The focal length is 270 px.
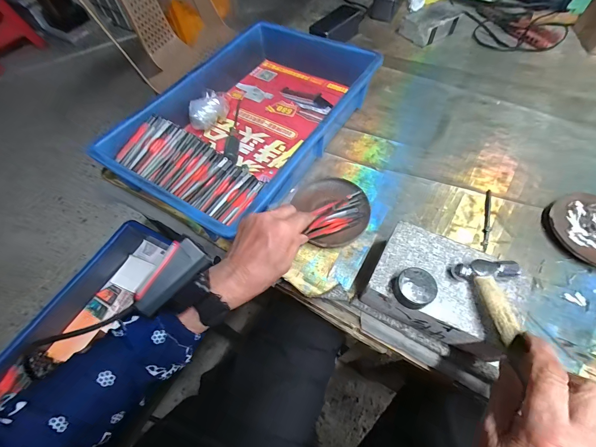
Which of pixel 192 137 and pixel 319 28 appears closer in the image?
pixel 192 137

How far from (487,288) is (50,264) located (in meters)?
1.284

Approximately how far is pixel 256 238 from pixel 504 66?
64.2cm

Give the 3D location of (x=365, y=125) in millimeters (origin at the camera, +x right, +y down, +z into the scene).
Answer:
(125, -181, 509)

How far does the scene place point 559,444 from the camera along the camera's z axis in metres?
0.166

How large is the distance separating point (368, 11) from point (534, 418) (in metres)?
0.837

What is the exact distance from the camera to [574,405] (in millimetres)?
187

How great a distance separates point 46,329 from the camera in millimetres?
534

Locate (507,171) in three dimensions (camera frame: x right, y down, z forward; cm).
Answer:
(32.5, -8.1, 42.7)

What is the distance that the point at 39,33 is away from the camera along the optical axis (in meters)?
1.391

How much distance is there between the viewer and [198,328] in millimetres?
255

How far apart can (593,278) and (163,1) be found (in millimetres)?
1843

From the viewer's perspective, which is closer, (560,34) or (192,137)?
(192,137)

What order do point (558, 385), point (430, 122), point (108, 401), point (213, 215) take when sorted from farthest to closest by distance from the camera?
1. point (430, 122)
2. point (213, 215)
3. point (108, 401)
4. point (558, 385)

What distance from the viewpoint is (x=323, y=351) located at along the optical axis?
0.391m

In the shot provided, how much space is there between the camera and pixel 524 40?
0.602 meters

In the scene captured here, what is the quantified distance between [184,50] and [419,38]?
725 mm

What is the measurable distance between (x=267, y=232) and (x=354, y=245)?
15.8 cm

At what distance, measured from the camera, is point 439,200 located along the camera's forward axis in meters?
0.414

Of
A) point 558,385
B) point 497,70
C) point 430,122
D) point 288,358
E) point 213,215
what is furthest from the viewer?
point 497,70

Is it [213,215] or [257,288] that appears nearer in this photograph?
[257,288]

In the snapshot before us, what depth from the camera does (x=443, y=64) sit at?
1.927ft

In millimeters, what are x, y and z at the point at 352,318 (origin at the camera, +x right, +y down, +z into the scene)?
(70, 121, 349)
